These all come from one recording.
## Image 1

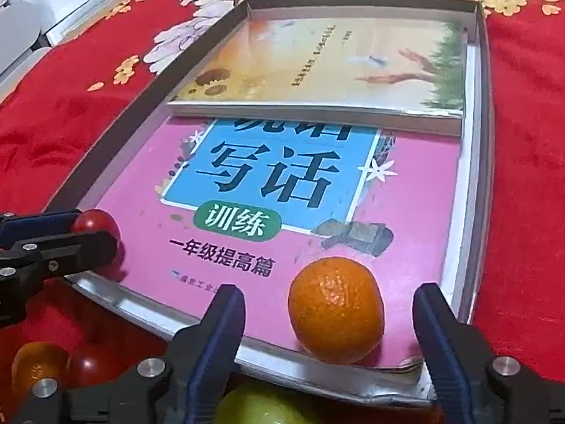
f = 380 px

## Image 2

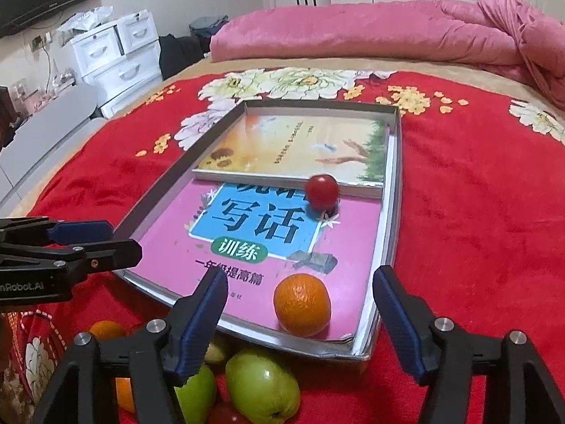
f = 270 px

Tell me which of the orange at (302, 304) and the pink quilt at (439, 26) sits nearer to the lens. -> orange
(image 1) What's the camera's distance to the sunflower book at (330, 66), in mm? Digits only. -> 261
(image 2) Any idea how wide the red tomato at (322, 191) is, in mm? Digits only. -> 29
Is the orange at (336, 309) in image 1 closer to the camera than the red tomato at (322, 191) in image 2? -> yes
